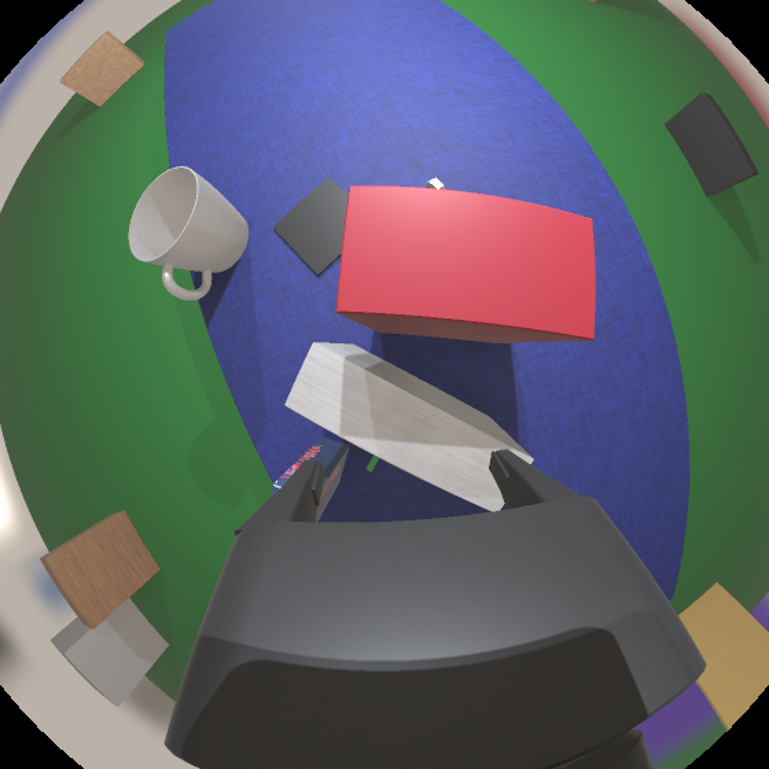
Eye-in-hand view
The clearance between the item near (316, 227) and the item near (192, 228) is 3.0 centimeters.
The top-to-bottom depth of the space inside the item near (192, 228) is 9.9 centimeters.
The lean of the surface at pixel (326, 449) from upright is 0 degrees.
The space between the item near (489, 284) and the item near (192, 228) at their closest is 14.5 centimeters.
